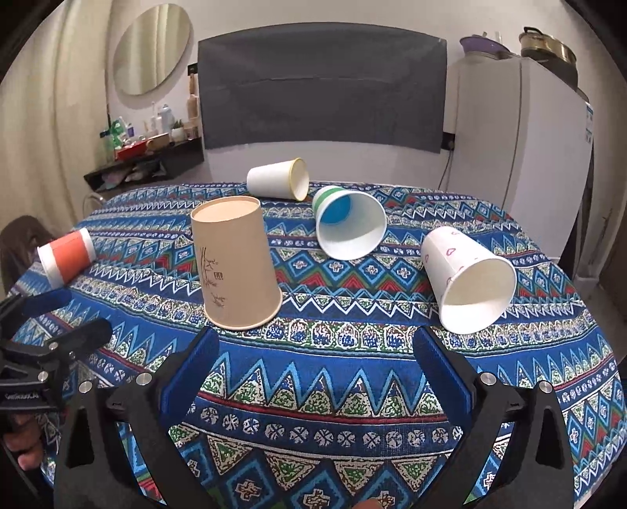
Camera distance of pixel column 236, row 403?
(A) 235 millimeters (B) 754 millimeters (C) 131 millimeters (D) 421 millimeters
C
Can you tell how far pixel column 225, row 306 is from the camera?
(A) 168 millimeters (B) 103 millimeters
A
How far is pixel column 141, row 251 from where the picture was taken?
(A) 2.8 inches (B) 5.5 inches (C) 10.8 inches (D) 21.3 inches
C
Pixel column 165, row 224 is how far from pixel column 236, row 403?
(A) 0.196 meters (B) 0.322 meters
B
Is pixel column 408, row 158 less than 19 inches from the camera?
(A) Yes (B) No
B
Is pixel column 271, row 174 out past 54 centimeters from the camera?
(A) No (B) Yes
A
